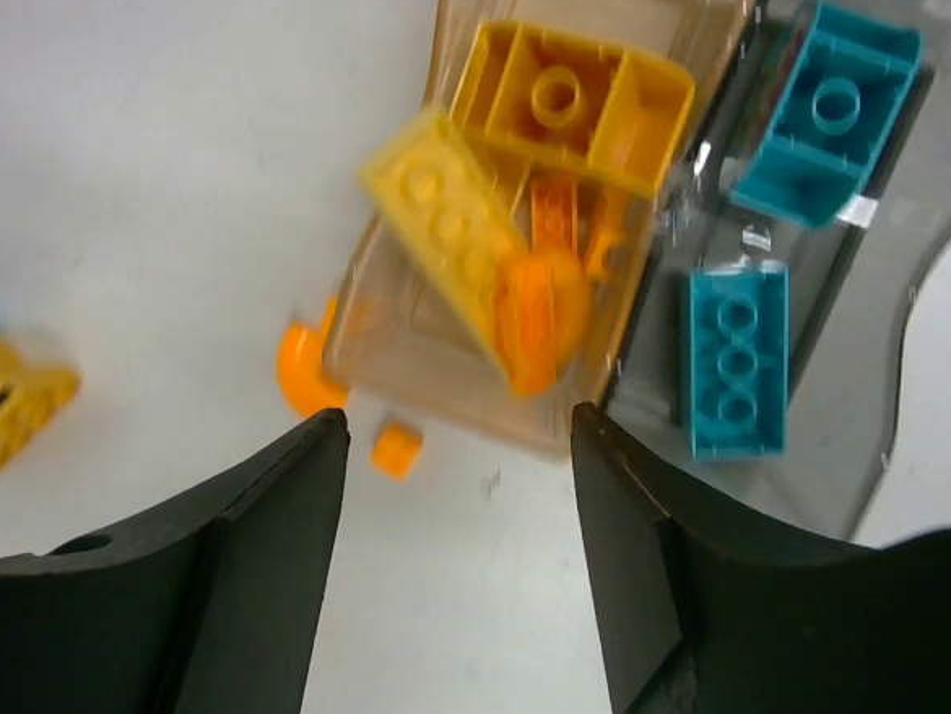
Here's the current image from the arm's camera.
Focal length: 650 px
What side-to-side motion aligns the claw with the amber bin at (446, 391)? left by 0.8 centimetres
Give the depth of the amber bin at (446, 391) relative to the camera. roughly 25.3 centimetres
In a straight line, how far is the grey bin at (916, 265) from the fingertips? roughly 18.3 centimetres
